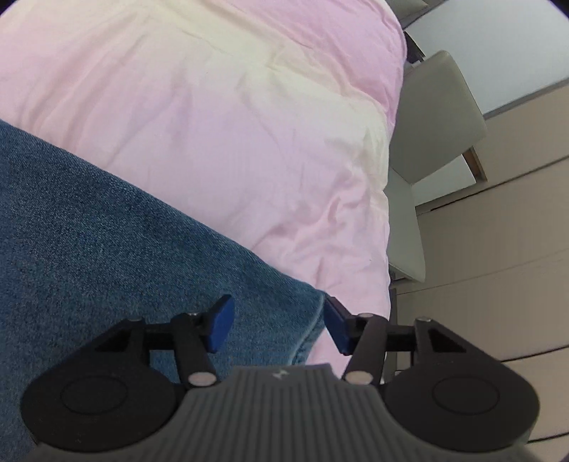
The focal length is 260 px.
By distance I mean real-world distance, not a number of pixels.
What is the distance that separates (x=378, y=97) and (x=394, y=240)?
0.412 m

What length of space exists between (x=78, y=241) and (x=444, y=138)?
0.885 m

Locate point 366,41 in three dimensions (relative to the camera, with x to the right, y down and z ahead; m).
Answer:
(0.167, -0.377, 0.379)

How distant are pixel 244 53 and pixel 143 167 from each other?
0.200 metres

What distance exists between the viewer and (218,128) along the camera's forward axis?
0.204m

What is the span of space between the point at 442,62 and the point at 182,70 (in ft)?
2.171

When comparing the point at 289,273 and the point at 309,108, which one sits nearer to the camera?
the point at 289,273

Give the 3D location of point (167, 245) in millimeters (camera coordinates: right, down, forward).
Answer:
(-67, 4, 149)

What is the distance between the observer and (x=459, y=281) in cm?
101.4

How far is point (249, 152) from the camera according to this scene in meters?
0.215

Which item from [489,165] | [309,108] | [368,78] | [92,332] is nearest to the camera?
[92,332]

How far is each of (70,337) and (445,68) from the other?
0.838 m

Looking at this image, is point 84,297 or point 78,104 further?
point 78,104

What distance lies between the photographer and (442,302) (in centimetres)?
105.6

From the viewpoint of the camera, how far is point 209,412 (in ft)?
0.149

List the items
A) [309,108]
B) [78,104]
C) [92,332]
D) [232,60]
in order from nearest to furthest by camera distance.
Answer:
[92,332], [78,104], [232,60], [309,108]

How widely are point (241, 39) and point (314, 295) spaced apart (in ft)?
1.006

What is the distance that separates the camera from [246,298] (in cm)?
17.8

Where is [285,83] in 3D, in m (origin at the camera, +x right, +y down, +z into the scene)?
(0.008, -0.189, 0.283)

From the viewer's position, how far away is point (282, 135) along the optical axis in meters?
0.240

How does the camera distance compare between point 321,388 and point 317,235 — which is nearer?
point 321,388

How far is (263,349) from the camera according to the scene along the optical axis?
0.179 meters

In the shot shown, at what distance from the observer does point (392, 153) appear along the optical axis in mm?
780
